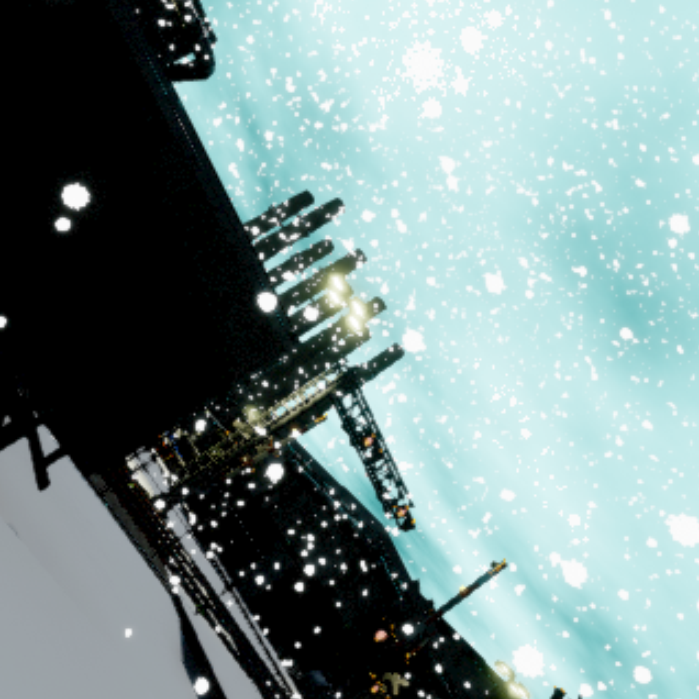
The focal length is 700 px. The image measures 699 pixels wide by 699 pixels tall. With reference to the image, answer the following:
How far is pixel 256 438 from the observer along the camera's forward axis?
26363mm

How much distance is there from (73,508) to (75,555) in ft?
5.12

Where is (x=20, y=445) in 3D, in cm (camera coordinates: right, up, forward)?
(-550, -159, 1172)

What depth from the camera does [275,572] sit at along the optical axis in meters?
51.9

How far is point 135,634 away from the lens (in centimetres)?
1166

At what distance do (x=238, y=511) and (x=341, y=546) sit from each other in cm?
872

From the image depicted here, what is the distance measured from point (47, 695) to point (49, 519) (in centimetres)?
632

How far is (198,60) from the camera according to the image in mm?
36137

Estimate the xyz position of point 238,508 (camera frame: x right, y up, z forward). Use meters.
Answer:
(-7.50, -10.61, 47.28)

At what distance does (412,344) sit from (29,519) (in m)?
6.81

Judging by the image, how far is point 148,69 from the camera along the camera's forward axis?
6.87 meters

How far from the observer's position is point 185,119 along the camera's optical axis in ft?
23.7

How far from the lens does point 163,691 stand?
11.1 meters

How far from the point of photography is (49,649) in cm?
557

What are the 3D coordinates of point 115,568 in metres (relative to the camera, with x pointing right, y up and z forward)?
(-4.21, -3.91, 12.68)

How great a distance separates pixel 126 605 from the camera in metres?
12.3
